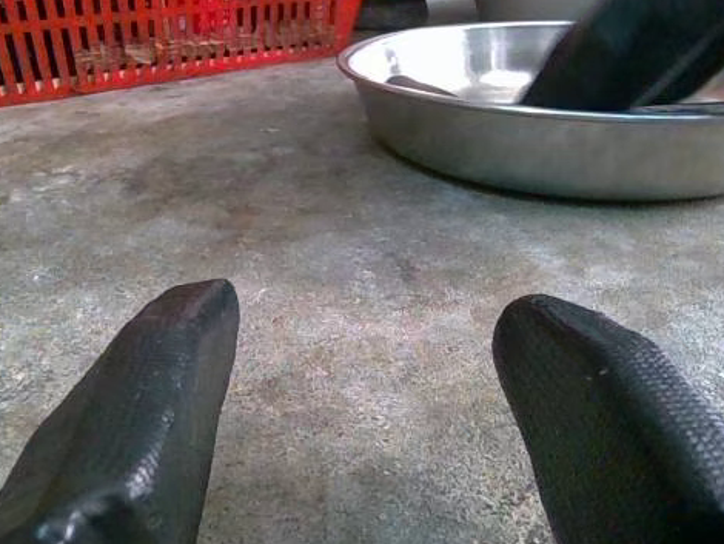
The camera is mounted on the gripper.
Please estimate how far point (429, 231) lies from point (285, 16).
A: 8.1 cm
B: 47.8 cm
C: 26.5 cm
D: 14.7 cm
C: 26.5 cm
How far from the camera would you say point (83, 409) is?
A: 14.4 cm
B: 6.7 cm
C: 31.2 cm
D: 67.4 cm
B: 6.7 cm
Report the depth value at point (489, 71).
A: 21.2 cm
B: 32.2 cm
C: 9.2 cm
D: 14.0 cm
B: 32.2 cm
Which one is more in the foreground, point (429, 231) or point (285, 16)?
A: point (429, 231)
B: point (285, 16)
A: point (429, 231)
For my depth test, please say which of point (381, 199) and point (487, 429) is the farther object.
A: point (381, 199)
B: point (487, 429)
A: point (381, 199)
At what distance from the camera does point (196, 193) appear?
A: 11.4 cm
B: 22.0 cm
B: 22.0 cm
